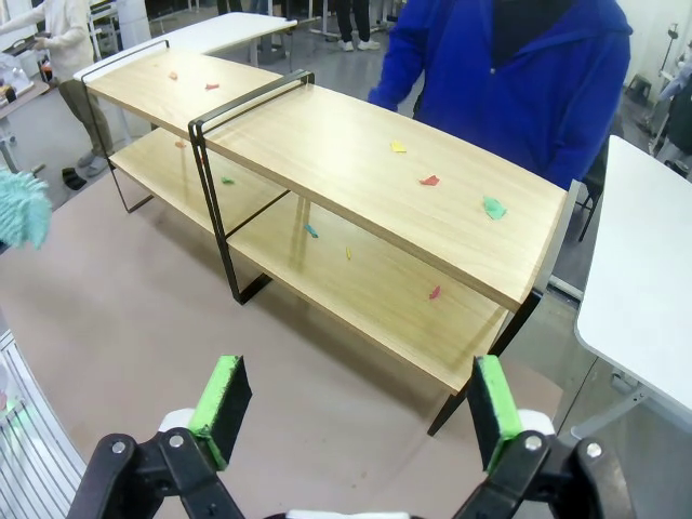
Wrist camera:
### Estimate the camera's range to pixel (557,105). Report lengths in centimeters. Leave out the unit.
55.7

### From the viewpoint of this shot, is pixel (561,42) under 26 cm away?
no

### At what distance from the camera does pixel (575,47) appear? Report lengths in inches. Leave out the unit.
18.8

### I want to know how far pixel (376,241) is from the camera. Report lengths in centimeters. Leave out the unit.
58.8

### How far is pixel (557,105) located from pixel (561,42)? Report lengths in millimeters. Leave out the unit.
112

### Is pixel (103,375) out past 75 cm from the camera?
no

